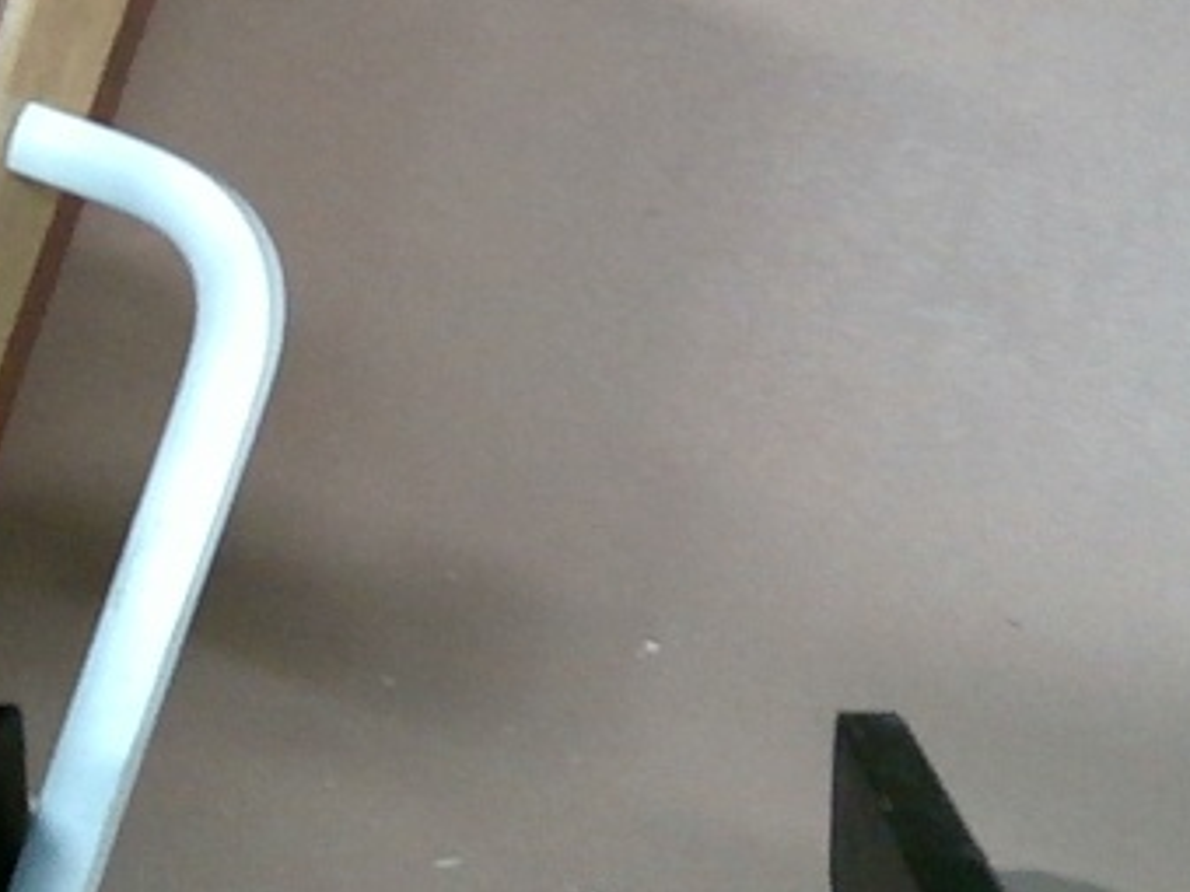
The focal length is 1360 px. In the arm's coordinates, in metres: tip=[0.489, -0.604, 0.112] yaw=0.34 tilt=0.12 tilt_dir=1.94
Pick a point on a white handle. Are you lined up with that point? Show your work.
White handle: pixel (68, 152)
Going straight down, the gripper lands at: (473, 588)
Gap right in the picture ~ -0.035 m
Gap up in the picture ~ 0.075 m
Picture right, in the arm's axes = (cos(yaw), sin(yaw)) = (cos(0.34), sin(0.34)) = (0.943, 0.333)
Picture up, in the arm's axes = (-sin(yaw), cos(yaw)) = (-0.333, 0.943)
Move = gap right * picture right + gap up * picture up = -0.035 * (0.943, 0.333) + 0.075 * (-0.333, 0.943) = (-0.058, 0.059) m
New position = tip + move = (0.489, -0.604) + (-0.058, 0.059) = (0.431, -0.545) m
Length of the move = sqrt((-0.058)**2 + 0.059**2) = 0.083 m
Lined up (within 0.02 m)? 0.083 >= 0.02, so no
